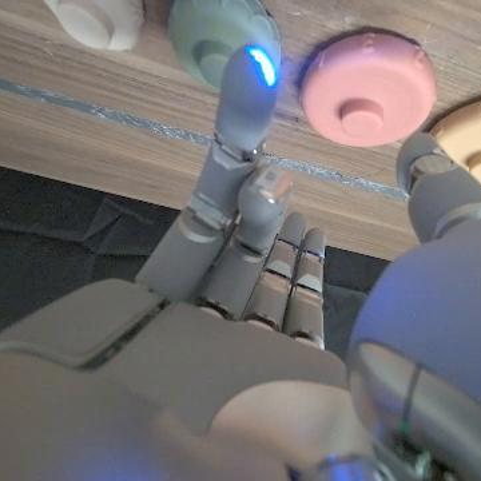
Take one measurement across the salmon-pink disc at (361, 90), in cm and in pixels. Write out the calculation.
Real span: about 7.7 cm
Endpoints: (301, 90), (434, 90)
Span in pixels = 434 - 301 = 133 px
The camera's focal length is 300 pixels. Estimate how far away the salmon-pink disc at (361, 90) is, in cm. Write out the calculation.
Distance = focal length * real span / span in pixels = 300 * 7.7 / 133 = 17.4 cm
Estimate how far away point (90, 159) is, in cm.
38.2
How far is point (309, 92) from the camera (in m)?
0.184
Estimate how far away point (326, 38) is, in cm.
16.5
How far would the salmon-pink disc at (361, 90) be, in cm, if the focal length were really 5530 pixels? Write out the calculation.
Distance = focal length * real span / span in pixels = 5530 * 7.7 / 133 = 320.2 cm
